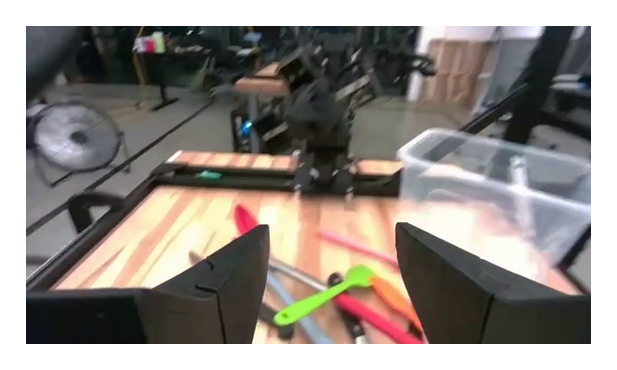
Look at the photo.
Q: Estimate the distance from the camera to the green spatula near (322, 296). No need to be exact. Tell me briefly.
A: Estimated at 31 centimetres.
